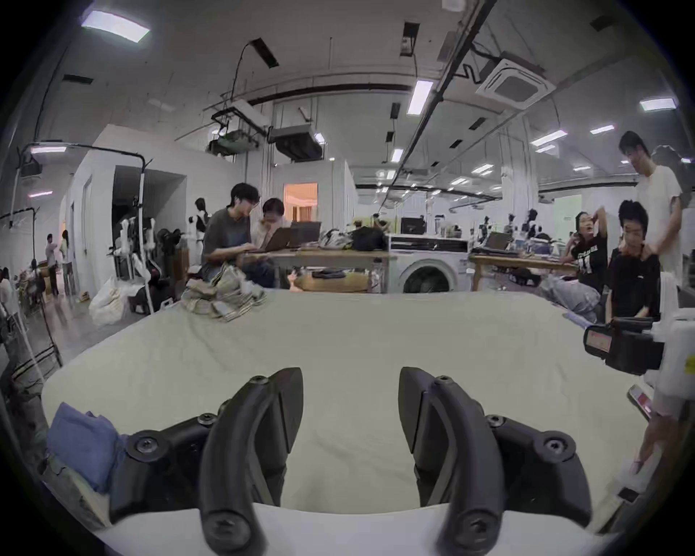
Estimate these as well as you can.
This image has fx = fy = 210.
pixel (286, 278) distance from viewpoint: 1.796 m
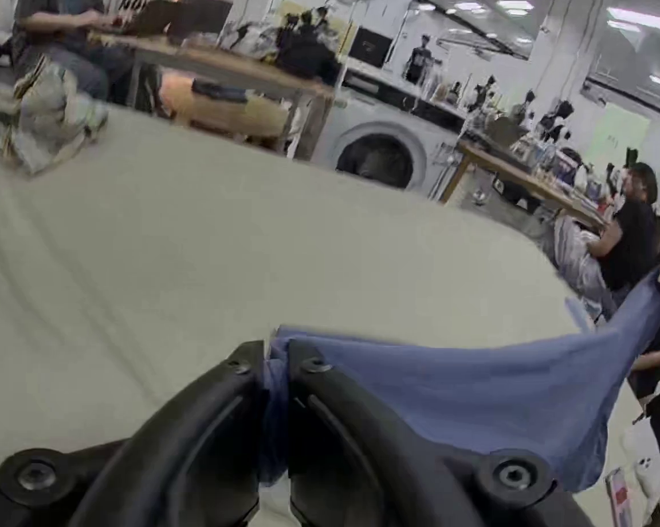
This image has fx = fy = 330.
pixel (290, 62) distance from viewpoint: 1.078 m
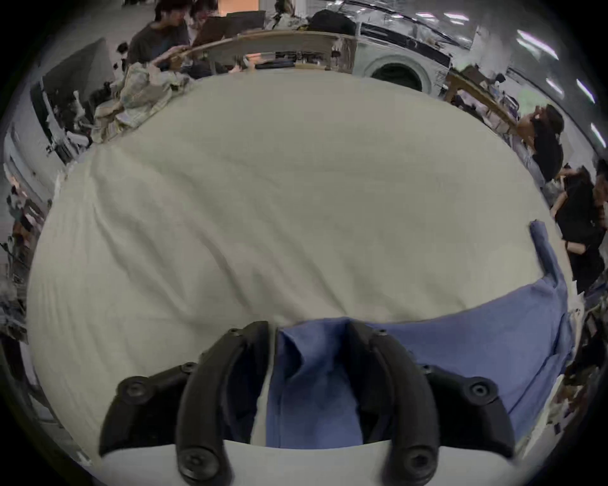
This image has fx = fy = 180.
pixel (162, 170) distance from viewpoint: 0.165 m
